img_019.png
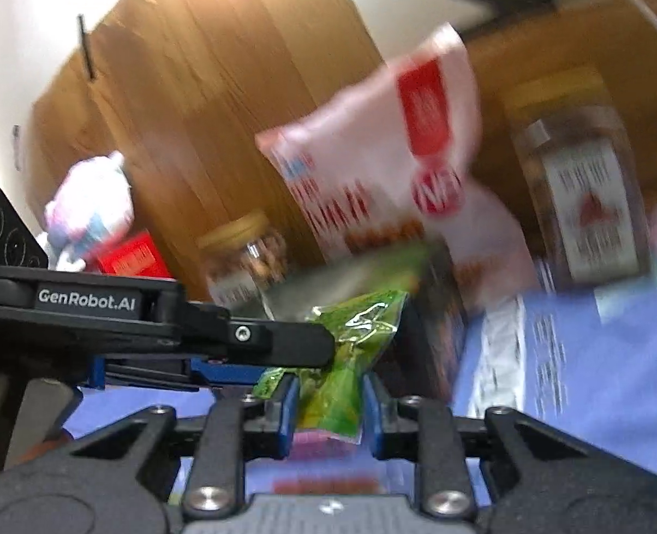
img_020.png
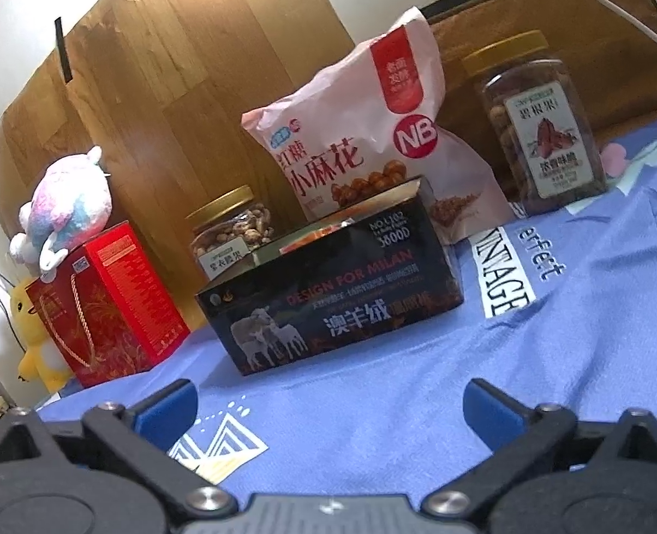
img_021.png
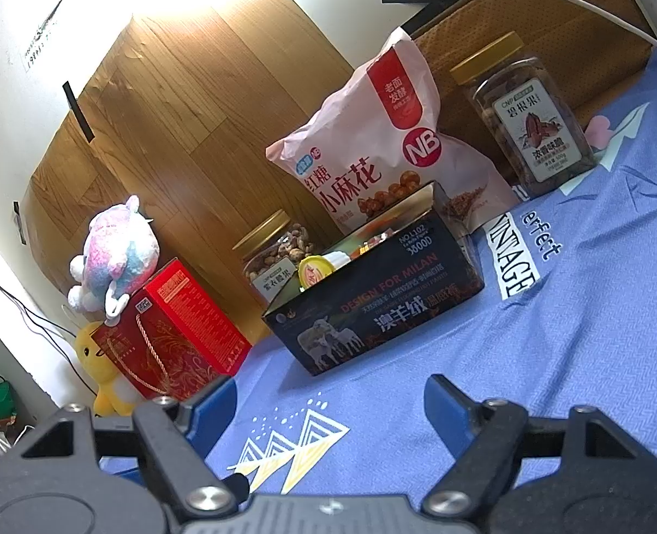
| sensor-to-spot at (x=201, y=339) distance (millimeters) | 585 |
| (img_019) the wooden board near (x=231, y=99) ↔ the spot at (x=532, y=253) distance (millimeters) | 372 |
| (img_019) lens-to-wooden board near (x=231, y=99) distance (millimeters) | 449 |
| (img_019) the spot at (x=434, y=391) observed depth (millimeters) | 243 |
